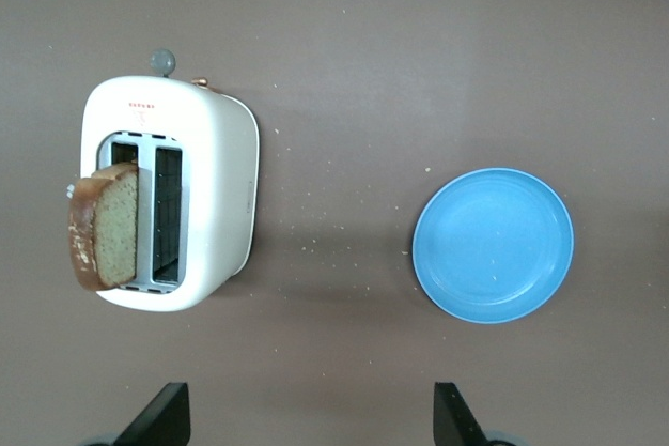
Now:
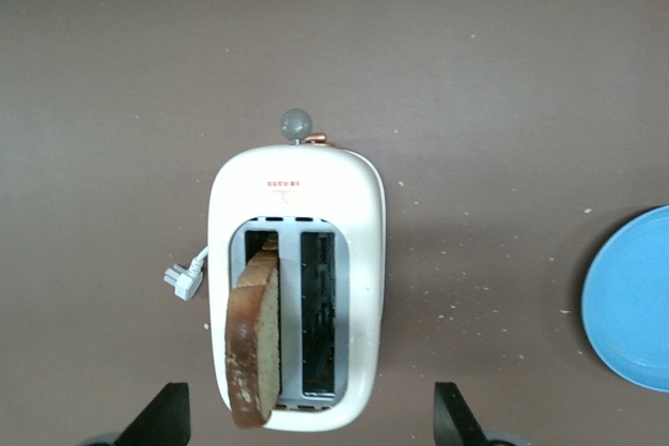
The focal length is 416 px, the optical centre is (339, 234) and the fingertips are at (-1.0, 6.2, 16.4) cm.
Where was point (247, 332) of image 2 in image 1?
[87, 207]
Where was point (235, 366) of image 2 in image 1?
[75, 232]
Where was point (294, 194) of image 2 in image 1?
[150, 114]
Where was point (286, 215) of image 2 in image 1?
[144, 132]
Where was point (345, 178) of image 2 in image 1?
[192, 106]
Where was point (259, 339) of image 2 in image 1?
[99, 217]
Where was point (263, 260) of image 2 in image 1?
[122, 165]
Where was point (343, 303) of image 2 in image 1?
[186, 207]
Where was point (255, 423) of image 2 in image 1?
[95, 283]
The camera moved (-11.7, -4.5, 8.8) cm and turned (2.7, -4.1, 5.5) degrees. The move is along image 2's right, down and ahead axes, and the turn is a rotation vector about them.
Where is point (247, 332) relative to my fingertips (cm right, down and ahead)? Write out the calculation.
Same point in image 1: (87, 207)
Lens distortion: small
With the camera's turn undone = (87, 207) rotated by (-2.7, 4.1, -5.5) degrees = (126, 249)
Parallax in x = 126 - 247 = -121 px
Pixels from centre = 126 - 339 = -213 px
Depth = (focal length * move right - pixels from centre * move ahead) / parallax = (416 * (-11.7) - (-213) * 8.8) / (-121) = (-4867.2 - (-1874.4)) / (-121) = -2992.8 / (-121) = 24.7 cm
Right of the camera = (x - centre x) * depth / focal length = (247 - 339) * 24.7 / 416 = -5.5 cm
Down from the camera = (y - centre y) * depth / focal length = (332 - 234) * 24.7 / 416 = 5.8 cm
Offset = (right, down, depth) - fingertips = (-5.5, 5.8, 24.7) - (-1.0, 6.2, 16.4) = (-4.5, -0.4, 8.3) cm
Between the fingers? no
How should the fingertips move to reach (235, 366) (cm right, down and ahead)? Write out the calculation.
Same point in image 1: (75, 232)
Lens distortion: small
With the camera's turn undone = (75, 232) rotated by (-2.7, 4.1, -5.5) degrees = (116, 274)
Parallax in x = 116 - 235 = -119 px
Pixels from centre = 116 - 339 = -223 px
Depth = (focal length * move right - pixels from centre * move ahead) / parallax = (416 * (-11.7) - (-223) * 8.8) / (-119) = (-4867.2 - (-1962.4)) / (-119) = -2904.8 / (-119) = 24.4 cm
Right of the camera = (x - centre x) * depth / focal length = (235 - 339) * 24.4 / 416 = -6.1 cm
Down from the camera = (y - centre y) * depth / focal length = (366 - 234) * 24.4 / 416 = 7.7 cm
Offset = (right, down, depth) - fingertips = (-6.1, 7.7, 24.4) - (-1.0, 6.2, 16.4) = (-5.1, 1.5, 8.0) cm
Between the fingers? no
